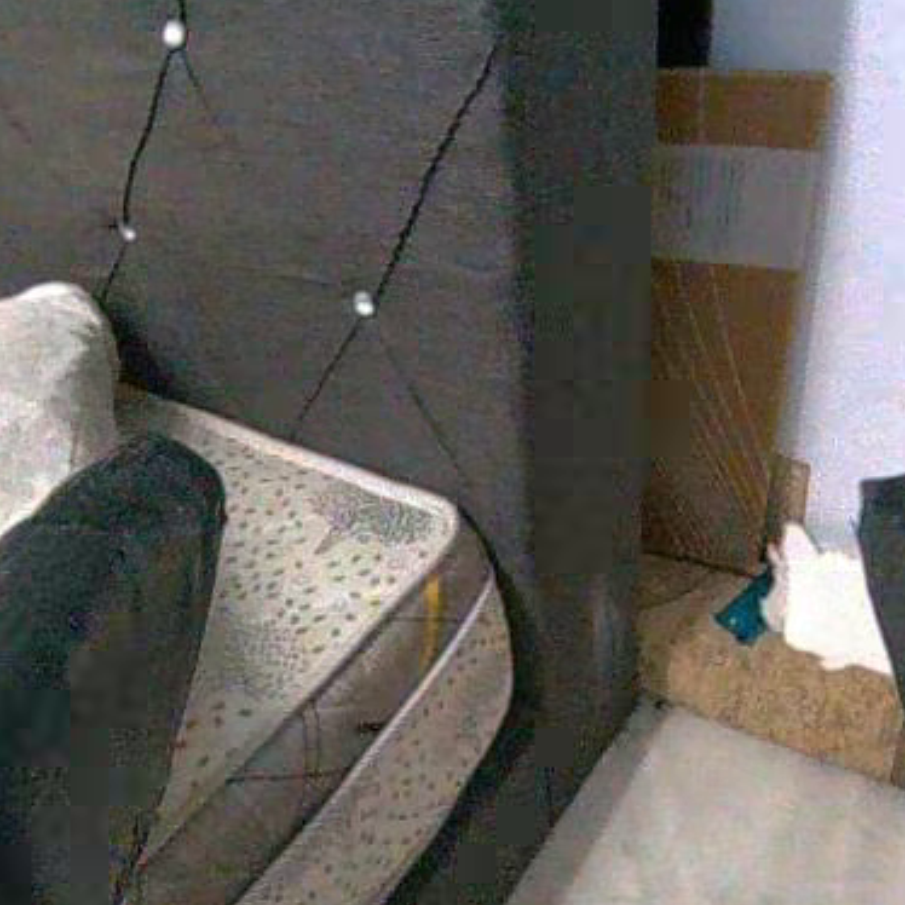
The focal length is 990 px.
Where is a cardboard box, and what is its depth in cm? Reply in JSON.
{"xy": [739, 156], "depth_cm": 87.0}
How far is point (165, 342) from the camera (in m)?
0.827
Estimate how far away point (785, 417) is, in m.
1.006
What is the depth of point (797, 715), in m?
0.933
